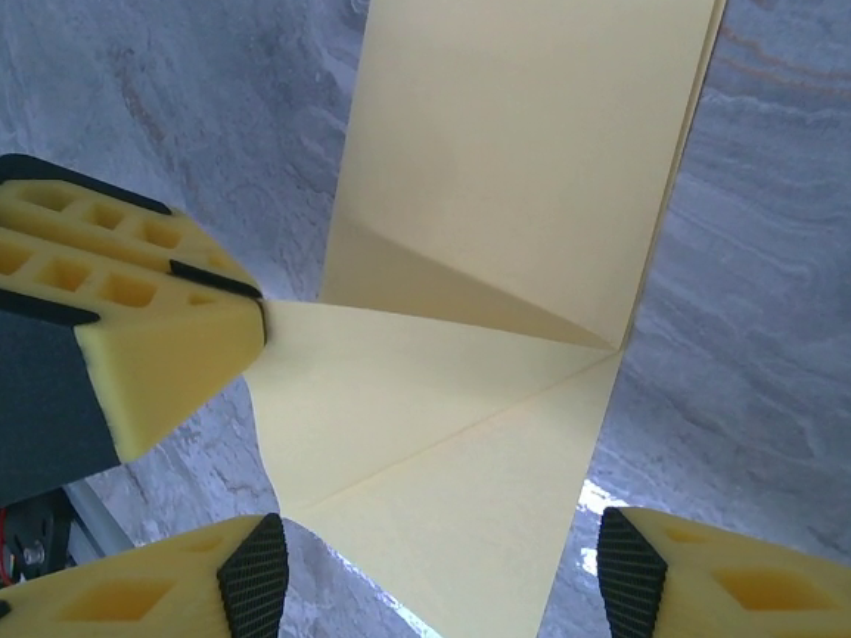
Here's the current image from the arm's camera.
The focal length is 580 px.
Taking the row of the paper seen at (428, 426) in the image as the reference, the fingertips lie below it.
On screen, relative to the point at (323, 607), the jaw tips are higher.
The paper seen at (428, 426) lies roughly 63 millimeters from the fingertips.
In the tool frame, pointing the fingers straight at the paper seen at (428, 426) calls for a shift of 3 millimeters to the left and 20 millimeters down.
